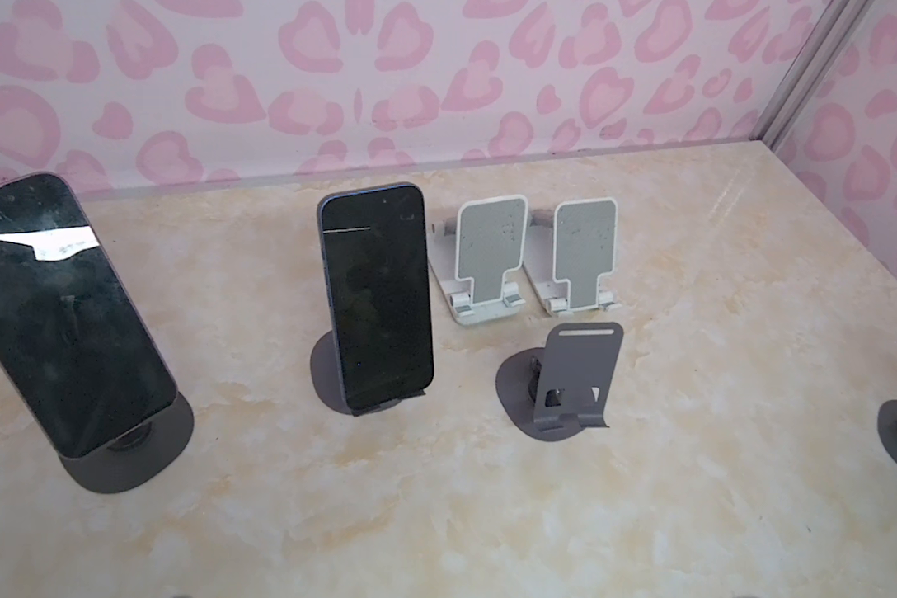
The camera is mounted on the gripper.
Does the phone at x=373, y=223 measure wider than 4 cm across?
yes
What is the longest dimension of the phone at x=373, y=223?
14.4 cm
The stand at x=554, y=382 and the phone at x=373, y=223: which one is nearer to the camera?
the phone
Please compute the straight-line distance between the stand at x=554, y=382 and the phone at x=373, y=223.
16.9 cm
